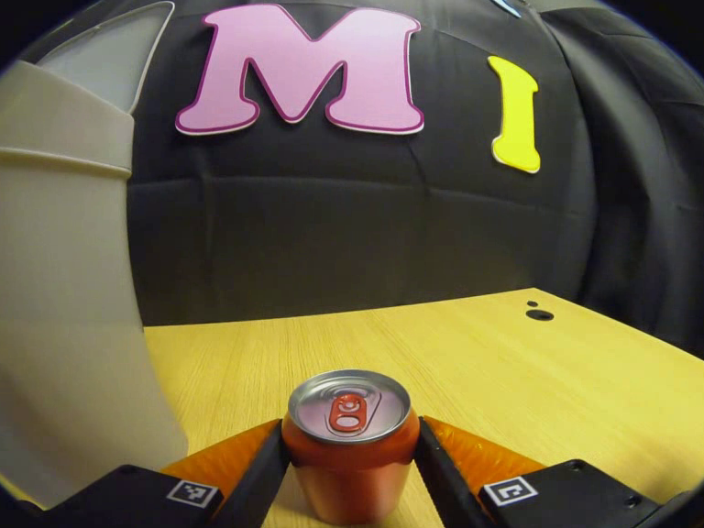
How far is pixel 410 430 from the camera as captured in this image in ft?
0.340

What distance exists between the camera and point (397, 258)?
481mm

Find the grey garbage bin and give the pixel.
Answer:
(31, 300)

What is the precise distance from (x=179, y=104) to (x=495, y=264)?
25.00 inches

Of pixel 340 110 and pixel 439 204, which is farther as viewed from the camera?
pixel 439 204

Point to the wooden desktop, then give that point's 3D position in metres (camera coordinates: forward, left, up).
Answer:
[553, 382], at (0.263, -0.243, -0.154)

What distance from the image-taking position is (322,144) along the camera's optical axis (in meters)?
0.379

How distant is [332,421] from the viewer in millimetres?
101

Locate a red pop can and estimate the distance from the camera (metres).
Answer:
(349, 465), 0.087 metres

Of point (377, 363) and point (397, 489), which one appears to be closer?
point (397, 489)

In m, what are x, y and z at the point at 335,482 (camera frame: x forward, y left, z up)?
(0.089, 0.007, -0.102)

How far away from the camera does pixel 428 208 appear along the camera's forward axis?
45.9 centimetres

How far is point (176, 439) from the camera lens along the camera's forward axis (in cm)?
16.6

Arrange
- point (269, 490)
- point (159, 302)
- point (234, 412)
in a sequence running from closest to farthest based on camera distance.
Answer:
point (269, 490)
point (234, 412)
point (159, 302)

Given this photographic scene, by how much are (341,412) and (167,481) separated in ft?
0.253

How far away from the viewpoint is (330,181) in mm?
404

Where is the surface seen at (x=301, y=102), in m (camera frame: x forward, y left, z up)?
(0.344, 0.069, 0.256)

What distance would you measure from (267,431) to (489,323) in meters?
0.433

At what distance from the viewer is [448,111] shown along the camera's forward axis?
400 mm

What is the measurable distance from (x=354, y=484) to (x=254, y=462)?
4.3 centimetres
